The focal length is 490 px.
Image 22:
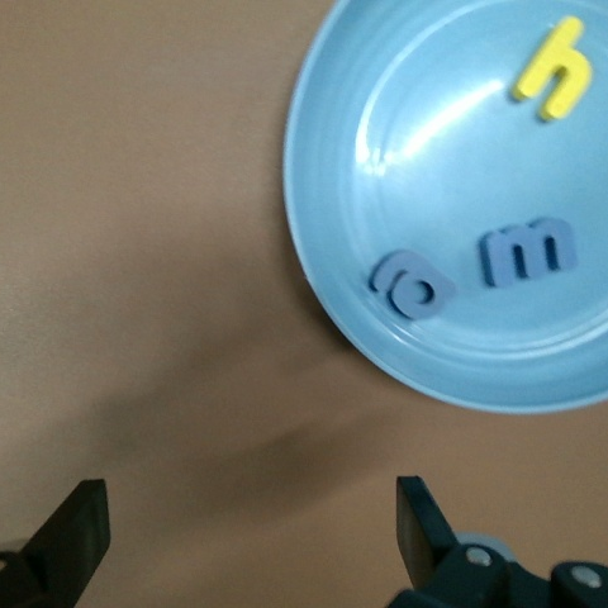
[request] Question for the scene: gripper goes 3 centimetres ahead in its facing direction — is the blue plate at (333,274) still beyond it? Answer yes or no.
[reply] Yes
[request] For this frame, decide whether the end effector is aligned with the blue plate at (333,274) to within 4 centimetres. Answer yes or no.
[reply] No
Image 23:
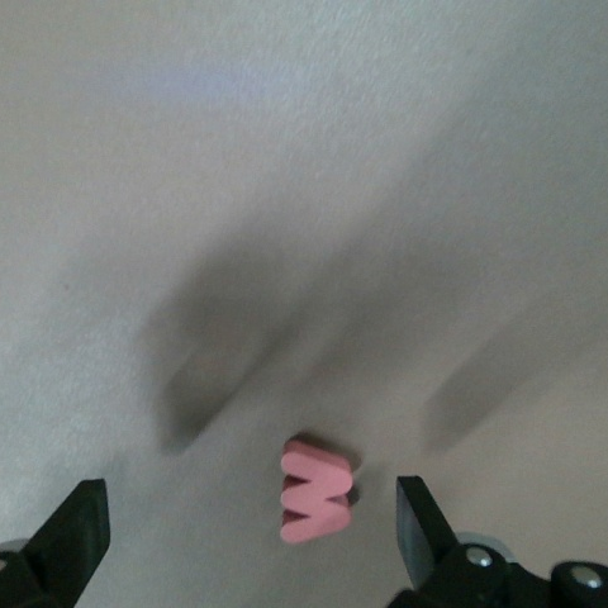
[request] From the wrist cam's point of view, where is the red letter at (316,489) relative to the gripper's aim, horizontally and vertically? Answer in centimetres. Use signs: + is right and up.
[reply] (+2.1, -0.2)
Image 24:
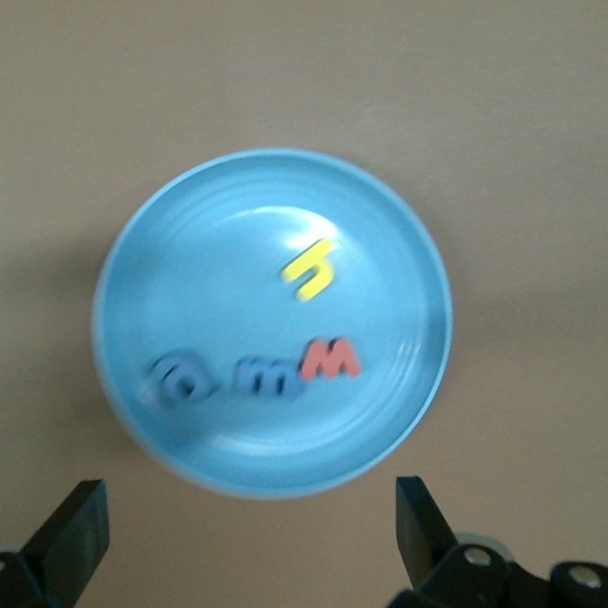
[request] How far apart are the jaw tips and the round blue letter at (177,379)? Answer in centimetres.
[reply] 13.8
